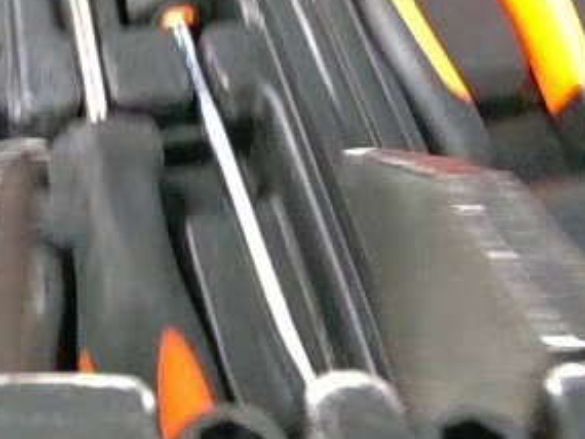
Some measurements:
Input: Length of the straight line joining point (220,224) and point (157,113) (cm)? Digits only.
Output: 2.6
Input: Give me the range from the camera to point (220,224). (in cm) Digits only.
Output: 15.3
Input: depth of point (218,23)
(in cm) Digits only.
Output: 17.2
